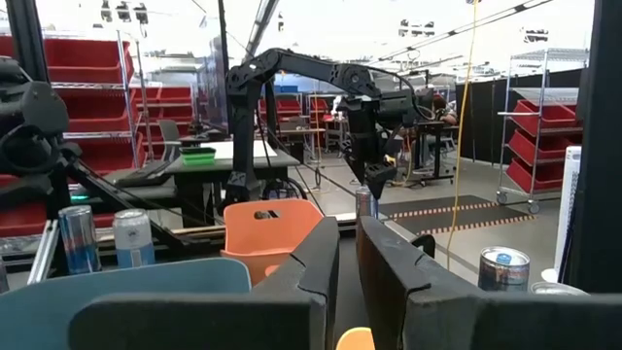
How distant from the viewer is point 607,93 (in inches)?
38.81

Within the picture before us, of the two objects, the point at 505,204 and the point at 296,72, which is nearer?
the point at 296,72

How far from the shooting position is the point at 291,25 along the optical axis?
16.237ft

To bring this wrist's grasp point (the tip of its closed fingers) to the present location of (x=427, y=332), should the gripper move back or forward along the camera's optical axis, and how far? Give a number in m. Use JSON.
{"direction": "back", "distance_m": 0.055}

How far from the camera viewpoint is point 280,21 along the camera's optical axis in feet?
16.09

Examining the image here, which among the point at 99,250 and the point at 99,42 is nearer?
the point at 99,250

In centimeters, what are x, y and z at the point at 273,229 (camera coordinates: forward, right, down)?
(69.3, -9.0, 11.4)

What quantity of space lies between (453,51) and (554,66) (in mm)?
1850

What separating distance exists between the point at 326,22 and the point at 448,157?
3.20 metres

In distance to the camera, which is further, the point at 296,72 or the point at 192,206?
the point at 192,206

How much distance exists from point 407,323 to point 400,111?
59.2 cm

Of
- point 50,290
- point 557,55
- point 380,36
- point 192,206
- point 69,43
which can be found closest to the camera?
point 50,290

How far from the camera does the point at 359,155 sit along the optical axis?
666 mm

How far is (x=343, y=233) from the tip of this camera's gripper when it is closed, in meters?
0.76

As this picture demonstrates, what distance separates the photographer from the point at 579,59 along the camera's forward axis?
3673 mm

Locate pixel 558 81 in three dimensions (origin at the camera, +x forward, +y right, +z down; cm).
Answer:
(382.4, 299.1, -118.8)

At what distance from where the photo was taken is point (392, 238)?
8.5cm

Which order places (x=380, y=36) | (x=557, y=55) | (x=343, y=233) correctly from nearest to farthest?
(x=343, y=233), (x=557, y=55), (x=380, y=36)

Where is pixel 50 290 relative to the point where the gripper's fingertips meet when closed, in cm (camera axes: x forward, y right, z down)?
(26.0, -32.4, 11.4)

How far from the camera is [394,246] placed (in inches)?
3.13

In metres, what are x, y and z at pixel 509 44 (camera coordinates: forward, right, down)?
(4.831, 3.022, -2.071)

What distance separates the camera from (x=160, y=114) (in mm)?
4993

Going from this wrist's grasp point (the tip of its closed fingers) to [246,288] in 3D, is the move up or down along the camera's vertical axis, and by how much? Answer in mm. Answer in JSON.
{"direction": "down", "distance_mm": 124}

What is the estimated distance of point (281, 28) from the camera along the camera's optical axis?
493.1 cm

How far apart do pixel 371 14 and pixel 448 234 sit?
3818 millimetres

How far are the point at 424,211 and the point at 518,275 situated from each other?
3.74 metres

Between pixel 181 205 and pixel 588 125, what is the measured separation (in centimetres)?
141.9
